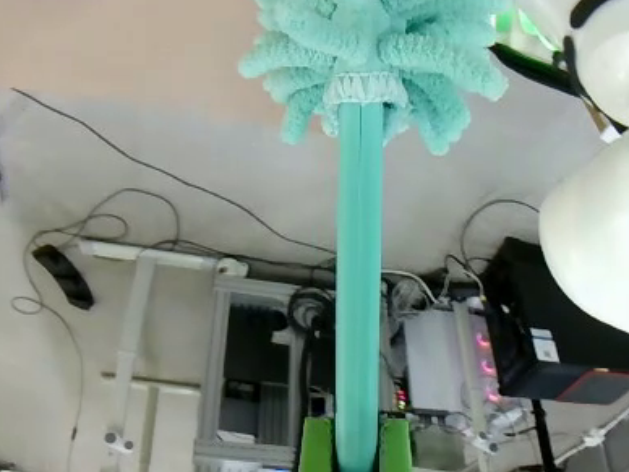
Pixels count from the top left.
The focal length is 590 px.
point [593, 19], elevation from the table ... 6.4 cm.
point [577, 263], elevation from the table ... 22.6 cm.
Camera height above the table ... 43.8 cm.
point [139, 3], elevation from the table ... 0.0 cm.
